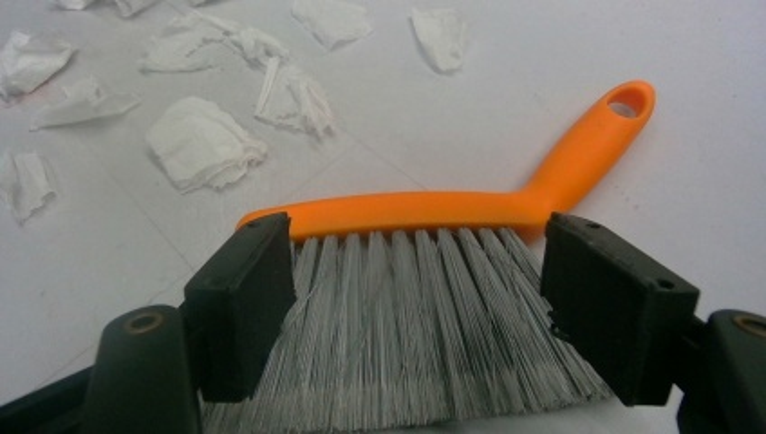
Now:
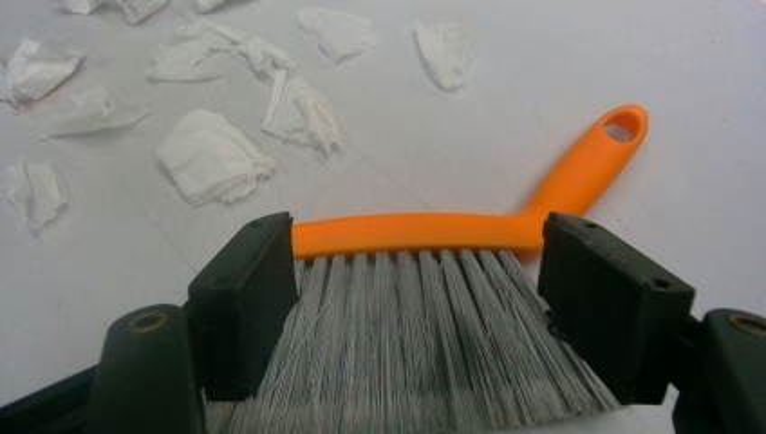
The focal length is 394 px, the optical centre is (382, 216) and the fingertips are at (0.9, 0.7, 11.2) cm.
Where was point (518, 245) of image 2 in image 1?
[519, 222]
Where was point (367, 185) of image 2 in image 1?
[362, 168]
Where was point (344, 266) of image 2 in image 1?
[336, 247]
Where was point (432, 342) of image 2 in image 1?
[429, 324]
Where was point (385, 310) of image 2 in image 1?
[379, 290]
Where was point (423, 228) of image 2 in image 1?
[420, 208]
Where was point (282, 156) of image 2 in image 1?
[275, 141]
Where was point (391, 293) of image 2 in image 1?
[385, 274]
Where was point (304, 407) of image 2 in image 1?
[292, 393]
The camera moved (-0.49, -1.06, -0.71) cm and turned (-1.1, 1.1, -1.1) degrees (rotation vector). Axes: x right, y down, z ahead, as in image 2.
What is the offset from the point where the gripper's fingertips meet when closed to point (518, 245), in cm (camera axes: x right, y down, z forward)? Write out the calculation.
Same point in image 1: (519, 222)
Lens distortion: small
Corrected for the turn = (519, 222) rotated by (1.1, -1.1, 1.1) degrees = (510, 217)
Parallax in y = 217 - 245 = -28 px
Pixels from centre = 217 - 216 = 1 px
Depth = (focal length × move down - pixels from centre × move ahead) / parallax = (394 × (-1.06) - 1 × (-0.71)) / (-28) = (-417.64 - (-0.71)) / (-28) = -416.93 / (-28) = 14.9 cm
Right of the camera = (x - centre x) × depth / focal length = (518 - 382) × 14.9 / 394 = 5.1 cm
Down from the camera = (y - centre y) × depth / focal length = (245 - 216) × 14.9 / 394 = 1.1 cm
From the fingertips = (right, down, depth) - fingertips = (5.1, 1.1, 14.9) - (0.9, 0.7, 11.2) = (4.2, 0.4, 3.7) cm
Would closing now pinch that exact spot? no
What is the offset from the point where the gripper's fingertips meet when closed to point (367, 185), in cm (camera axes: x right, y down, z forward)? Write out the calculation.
Same point in image 1: (362, 168)
Lens distortion: small
Corrected for the turn = (362, 168) rotated by (1.1, -1.1, 1.1) degrees = (355, 160)
Parallax in y = 160 - 185 = -25 px
Pixels from centre = 160 - 216 = -56 px
Depth = (focal length × move down - pixels from centre × move ahead) / parallax = (394 × (-1.06) - (-56) × (-0.71)) / (-25) = (-417.64 - 39.76) / (-25) = -457.4 / (-25) = 18.3 cm
Right of the camera = (x - centre x) × depth / focal length = (367 - 382) × 18.3 / 394 = -0.7 cm
Down from the camera = (y - centre y) × depth / focal length = (185 - 216) × 18.3 / 394 = -1.4 cm
From the fingertips = (right, down, depth) - fingertips = (-0.7, -1.4, 18.3) - (0.9, 0.7, 11.2) = (-1.6, -2.1, 7.1) cm
Would closing now pinch that exact spot? no
